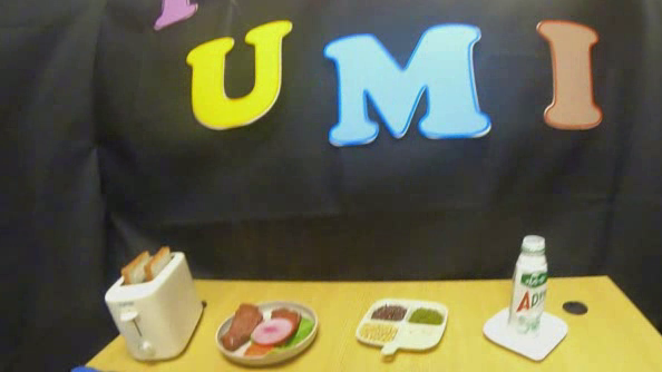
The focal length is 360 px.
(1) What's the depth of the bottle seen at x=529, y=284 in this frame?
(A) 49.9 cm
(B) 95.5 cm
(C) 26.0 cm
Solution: A
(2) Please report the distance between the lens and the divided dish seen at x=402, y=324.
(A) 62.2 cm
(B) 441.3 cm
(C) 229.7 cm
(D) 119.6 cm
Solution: A
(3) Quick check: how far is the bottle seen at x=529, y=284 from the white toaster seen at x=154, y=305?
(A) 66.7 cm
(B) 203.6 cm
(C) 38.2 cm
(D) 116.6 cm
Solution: A
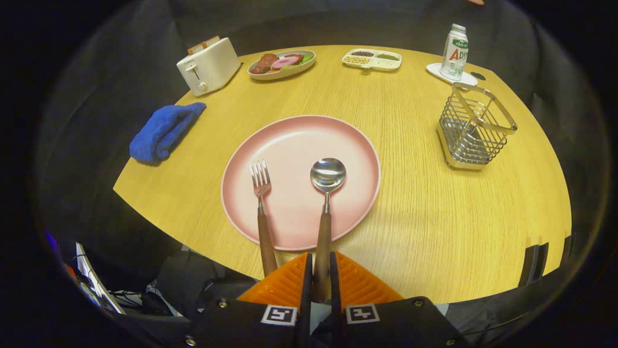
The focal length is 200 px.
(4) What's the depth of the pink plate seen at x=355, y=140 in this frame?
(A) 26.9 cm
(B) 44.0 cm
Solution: A
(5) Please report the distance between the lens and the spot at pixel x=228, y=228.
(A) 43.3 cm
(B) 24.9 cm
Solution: B
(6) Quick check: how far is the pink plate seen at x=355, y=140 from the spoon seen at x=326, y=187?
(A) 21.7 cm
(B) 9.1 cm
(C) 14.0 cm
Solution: B
